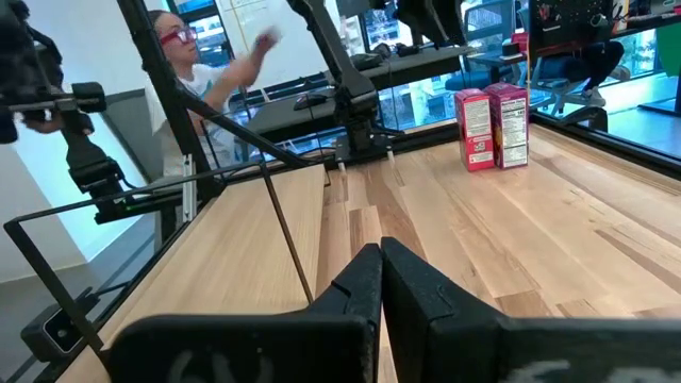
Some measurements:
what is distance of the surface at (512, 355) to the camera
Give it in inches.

1.4

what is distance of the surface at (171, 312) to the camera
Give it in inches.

13.6

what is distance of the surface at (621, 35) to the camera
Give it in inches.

84.0

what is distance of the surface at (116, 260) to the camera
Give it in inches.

110.7

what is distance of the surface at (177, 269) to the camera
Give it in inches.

16.9

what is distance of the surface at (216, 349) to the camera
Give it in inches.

1.4

